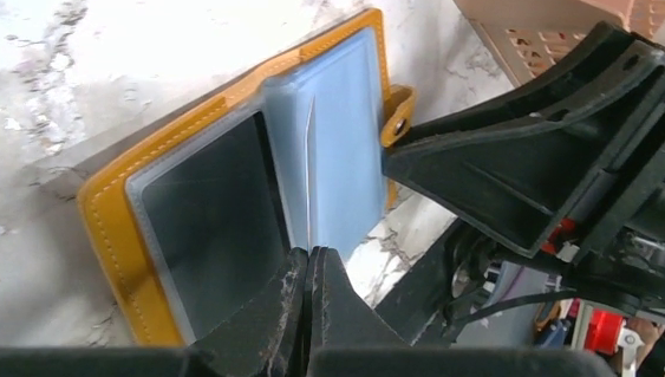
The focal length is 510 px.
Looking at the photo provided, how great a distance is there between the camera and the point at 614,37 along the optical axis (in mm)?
227

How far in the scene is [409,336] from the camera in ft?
1.171

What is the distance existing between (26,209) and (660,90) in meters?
0.217

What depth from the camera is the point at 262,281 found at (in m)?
0.197

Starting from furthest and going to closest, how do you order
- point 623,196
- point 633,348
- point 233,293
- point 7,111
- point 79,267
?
point 633,348 > point 623,196 > point 233,293 > point 79,267 > point 7,111

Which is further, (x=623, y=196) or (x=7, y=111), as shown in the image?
(x=623, y=196)

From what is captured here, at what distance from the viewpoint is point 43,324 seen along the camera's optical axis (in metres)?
0.138

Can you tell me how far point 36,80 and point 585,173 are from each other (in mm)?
201

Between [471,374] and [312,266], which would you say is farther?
[312,266]

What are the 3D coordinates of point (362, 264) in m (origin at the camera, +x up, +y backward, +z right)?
(-0.041, -0.279, 0.016)

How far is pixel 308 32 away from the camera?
199mm

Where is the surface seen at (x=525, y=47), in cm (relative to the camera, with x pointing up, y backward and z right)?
(9.2, -33.4, 12.7)

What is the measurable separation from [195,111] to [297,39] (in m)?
0.058

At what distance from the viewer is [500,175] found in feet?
0.761

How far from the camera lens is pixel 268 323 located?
88 mm

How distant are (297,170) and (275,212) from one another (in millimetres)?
18

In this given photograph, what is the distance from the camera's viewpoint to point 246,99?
0.565 ft

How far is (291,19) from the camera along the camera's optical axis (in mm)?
189

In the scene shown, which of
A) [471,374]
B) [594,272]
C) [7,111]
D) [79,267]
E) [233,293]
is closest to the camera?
[471,374]

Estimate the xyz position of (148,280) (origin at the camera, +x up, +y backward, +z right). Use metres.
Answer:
(-0.027, -0.149, -0.054)

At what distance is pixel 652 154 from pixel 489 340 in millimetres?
388

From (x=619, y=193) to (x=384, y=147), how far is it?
0.340ft
